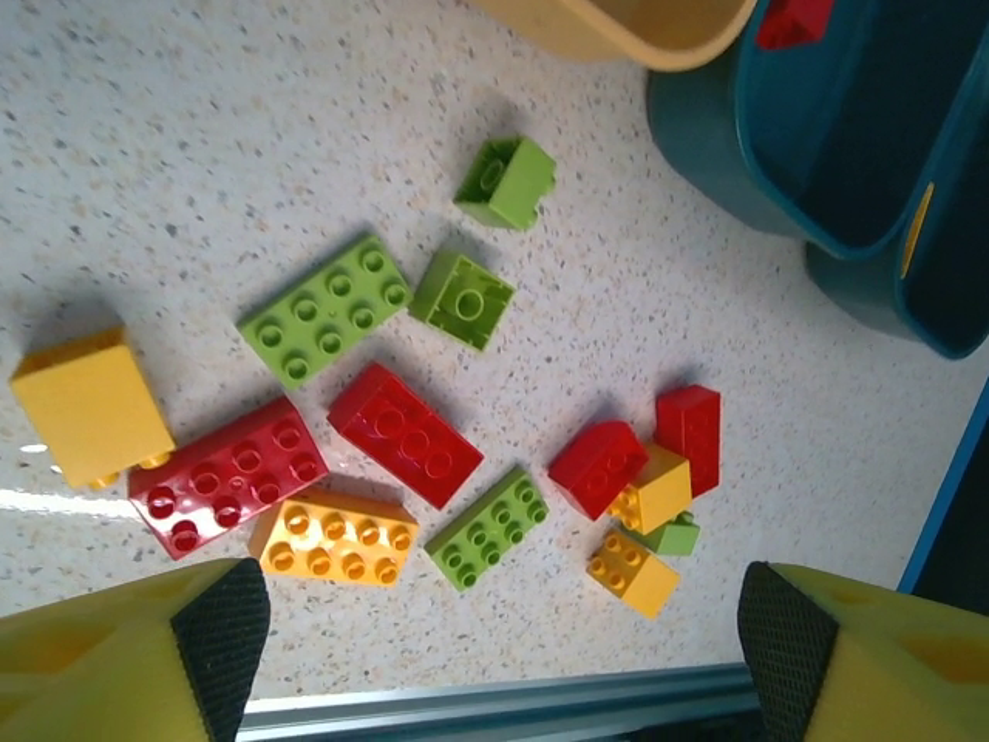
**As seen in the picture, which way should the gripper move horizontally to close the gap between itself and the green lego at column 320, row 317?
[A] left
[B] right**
A

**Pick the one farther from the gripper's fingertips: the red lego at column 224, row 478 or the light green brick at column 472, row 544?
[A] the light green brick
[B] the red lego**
A

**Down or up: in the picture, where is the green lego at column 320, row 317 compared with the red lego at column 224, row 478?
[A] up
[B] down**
A

